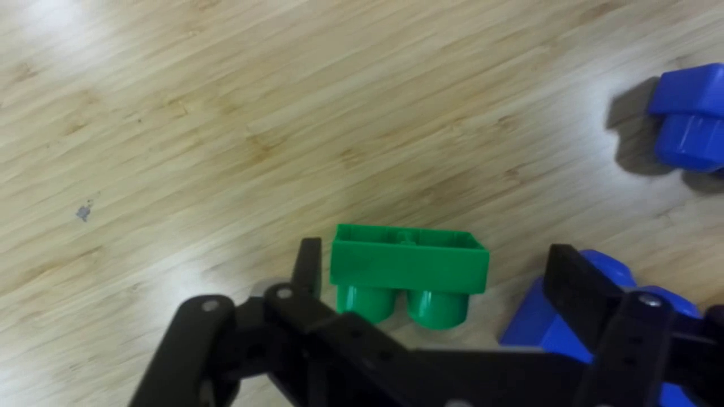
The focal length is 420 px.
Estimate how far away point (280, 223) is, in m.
0.190
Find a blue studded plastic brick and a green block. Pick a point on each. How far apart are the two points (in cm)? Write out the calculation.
Blue studded plastic brick: pixel (687, 100), depth ≈ 16.5 cm
Green block: pixel (426, 262), depth ≈ 15.4 cm
Offset in the image plane ≈ 12.2 cm
Depth offset = 16.5 - 15.4 = 1.1 cm
Total distance = √(offset in the image plane² + depth offset²) = √(12.2² + 1.1²) = 12.2 cm
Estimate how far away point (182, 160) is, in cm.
18.8
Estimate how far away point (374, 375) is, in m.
0.079
